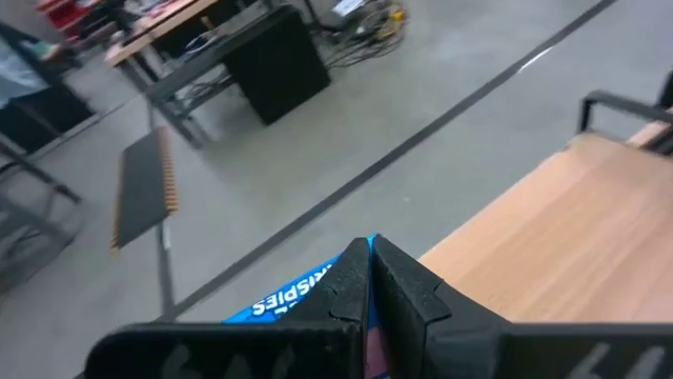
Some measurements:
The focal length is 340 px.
In camera coordinates, the point at (133,20) has a depth of 7.3 feet.
Judging by eye, the point at (153,141) is 9.9 feet from the camera.
Between the point at (422,219) and the point at (199,22), the object deeper in the scene is the point at (199,22).
From the viewpoint of this photo, the point at (553,279) is 0.7 feet away.
The photo places the point at (482,292) at a depth of 0.7 feet.
The point at (153,141) lies at a distance from the point at (482,292) of about 11.0 feet.
